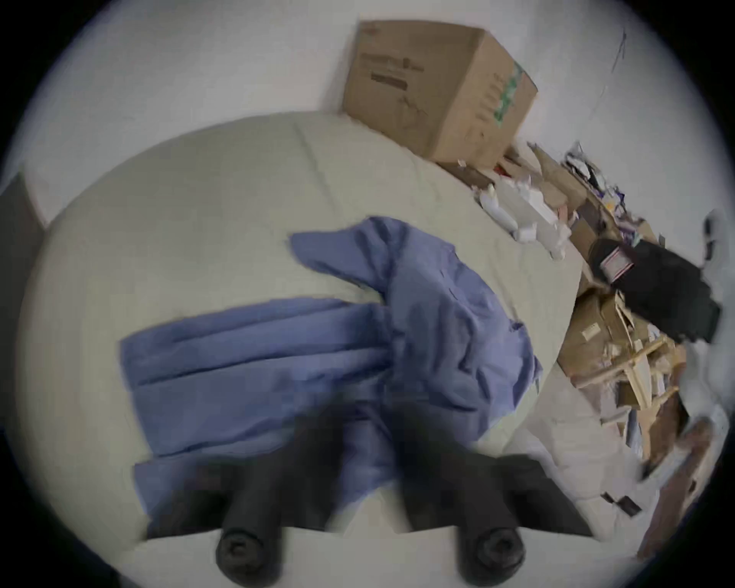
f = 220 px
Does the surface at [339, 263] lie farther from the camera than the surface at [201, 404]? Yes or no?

yes

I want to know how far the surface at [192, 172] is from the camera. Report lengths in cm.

about 32.7 centimetres

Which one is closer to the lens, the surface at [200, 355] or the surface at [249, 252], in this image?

the surface at [200, 355]

